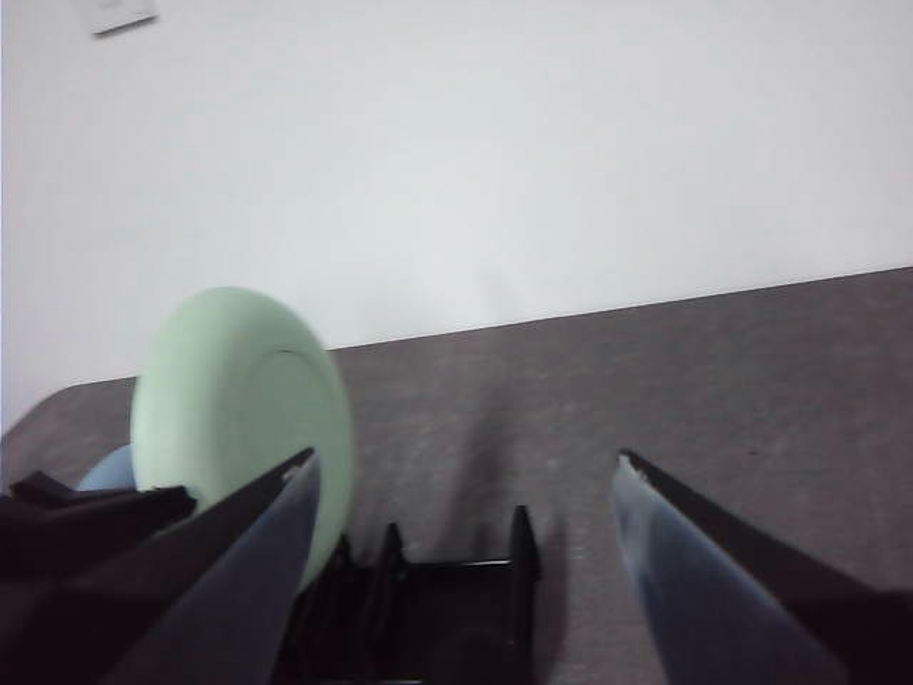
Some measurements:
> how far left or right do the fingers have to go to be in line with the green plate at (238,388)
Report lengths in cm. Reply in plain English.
The left-right offset of the green plate at (238,388) with respect to the end effector is 13.0 centimetres to the left.
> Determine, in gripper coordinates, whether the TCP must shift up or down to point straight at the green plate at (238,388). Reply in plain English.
In the gripper's frame, pointing straight at the green plate at (238,388) requires the gripper to move down.
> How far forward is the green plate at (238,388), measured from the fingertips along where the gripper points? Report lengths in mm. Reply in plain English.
Only counting the approach direction, the green plate at (238,388) is forward of the fingertip plane by 217 millimetres.
